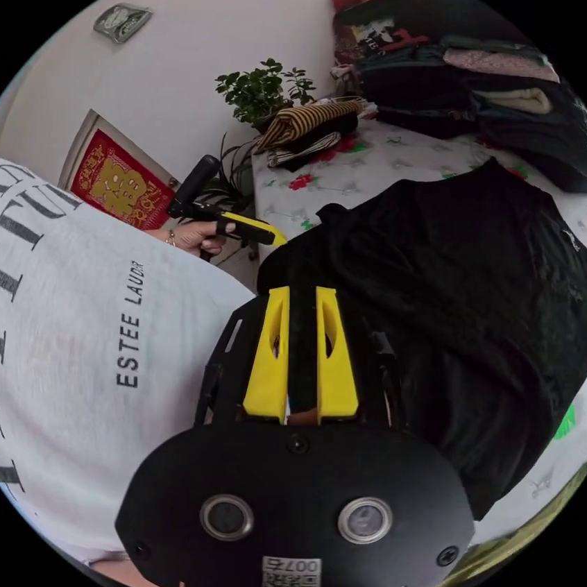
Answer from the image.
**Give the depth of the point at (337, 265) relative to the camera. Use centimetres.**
I'd estimate 31.3 cm.

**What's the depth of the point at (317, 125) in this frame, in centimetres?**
That's 47.9 cm.

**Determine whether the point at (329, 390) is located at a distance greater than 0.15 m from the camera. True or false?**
False.

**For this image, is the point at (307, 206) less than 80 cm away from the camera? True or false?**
True.

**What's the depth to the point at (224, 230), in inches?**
Somewhere near 11.0 in.

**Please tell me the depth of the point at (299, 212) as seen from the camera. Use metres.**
It's roughly 0.454 m from the lens.

